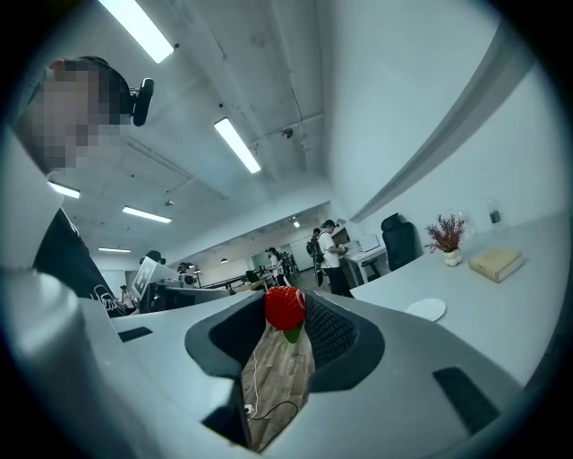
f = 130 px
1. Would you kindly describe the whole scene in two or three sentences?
This is a wide fisheye view of an indoor workspace with white walls and long ceiling lights, where a gripper is holding a red item in front of the camera. On the right, a white table holds a small vase of reddish dried flowers, a yellowish book and a white round item. A person is close by on the left, and other people and desks are visible further back.
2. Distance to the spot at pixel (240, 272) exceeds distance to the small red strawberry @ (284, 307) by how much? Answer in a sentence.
That's about 4.48 m.
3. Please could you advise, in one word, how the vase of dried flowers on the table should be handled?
Gently
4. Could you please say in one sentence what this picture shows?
A gripper holds a red object with a green part between its dark jaws, in a bright office-like room with people in the background.
